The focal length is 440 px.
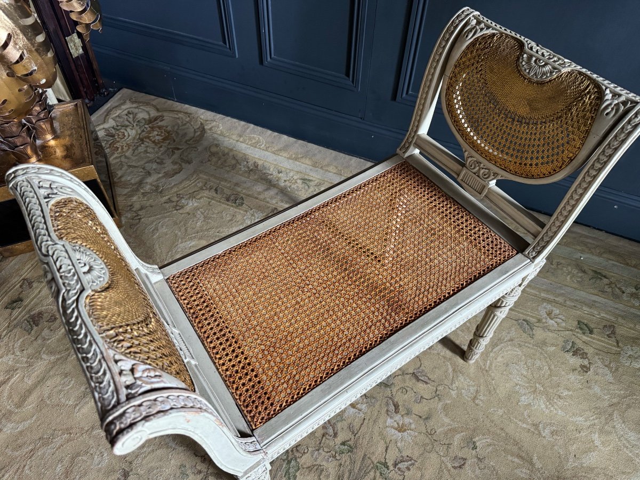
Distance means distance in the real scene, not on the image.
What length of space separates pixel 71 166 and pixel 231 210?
551 millimetres

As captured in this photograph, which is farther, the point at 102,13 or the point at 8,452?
the point at 102,13

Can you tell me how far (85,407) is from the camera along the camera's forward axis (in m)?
1.21

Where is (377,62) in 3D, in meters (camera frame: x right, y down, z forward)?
(0.20, -0.63, 1.58)

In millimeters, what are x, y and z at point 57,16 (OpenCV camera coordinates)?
(-1070, -909, 1810)

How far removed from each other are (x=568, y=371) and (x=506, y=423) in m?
0.27

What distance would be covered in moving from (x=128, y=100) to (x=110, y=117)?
0.49ft

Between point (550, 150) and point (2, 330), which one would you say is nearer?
point (550, 150)

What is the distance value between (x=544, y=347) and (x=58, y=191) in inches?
52.3

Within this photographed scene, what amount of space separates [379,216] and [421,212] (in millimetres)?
103

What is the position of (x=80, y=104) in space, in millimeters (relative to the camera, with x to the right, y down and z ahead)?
(-834, -472, 1546)

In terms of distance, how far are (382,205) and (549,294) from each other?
0.76 meters

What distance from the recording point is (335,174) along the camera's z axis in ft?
5.99

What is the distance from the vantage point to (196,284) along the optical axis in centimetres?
92

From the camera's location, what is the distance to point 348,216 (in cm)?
106

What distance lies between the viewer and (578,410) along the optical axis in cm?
121

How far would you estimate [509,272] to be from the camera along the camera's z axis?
3.13ft

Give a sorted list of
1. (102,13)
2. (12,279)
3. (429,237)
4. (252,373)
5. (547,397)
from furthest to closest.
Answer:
1. (102,13)
2. (12,279)
3. (547,397)
4. (429,237)
5. (252,373)

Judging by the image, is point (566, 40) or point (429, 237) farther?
point (566, 40)

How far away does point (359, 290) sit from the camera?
0.93 meters

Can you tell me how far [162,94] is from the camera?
212cm

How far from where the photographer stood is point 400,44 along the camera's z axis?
4.94 feet

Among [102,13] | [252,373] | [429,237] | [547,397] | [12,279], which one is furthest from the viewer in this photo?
[102,13]
